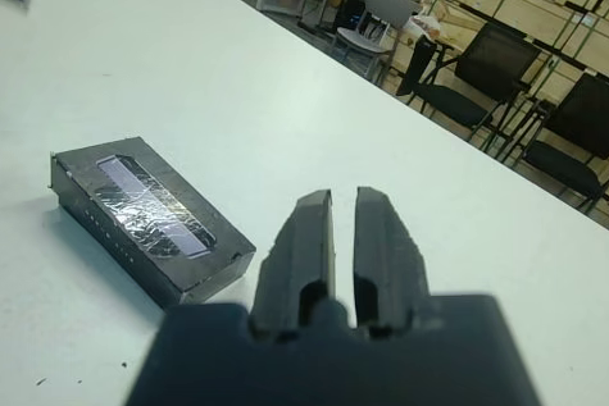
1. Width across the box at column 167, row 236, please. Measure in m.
About 0.063 m
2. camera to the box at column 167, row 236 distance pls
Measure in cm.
About 21.4 cm
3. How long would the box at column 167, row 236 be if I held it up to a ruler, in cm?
About 12.2 cm
